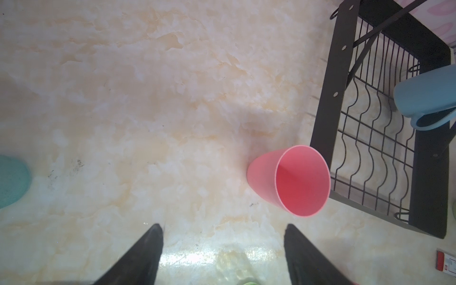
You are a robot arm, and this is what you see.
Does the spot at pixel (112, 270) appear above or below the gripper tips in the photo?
below
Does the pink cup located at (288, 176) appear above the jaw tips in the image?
yes
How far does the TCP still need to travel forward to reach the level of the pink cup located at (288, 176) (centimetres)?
14.2 centimetres
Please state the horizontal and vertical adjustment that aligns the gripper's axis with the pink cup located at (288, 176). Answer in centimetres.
right: 10.6 centimetres, then down: 7.3 centimetres
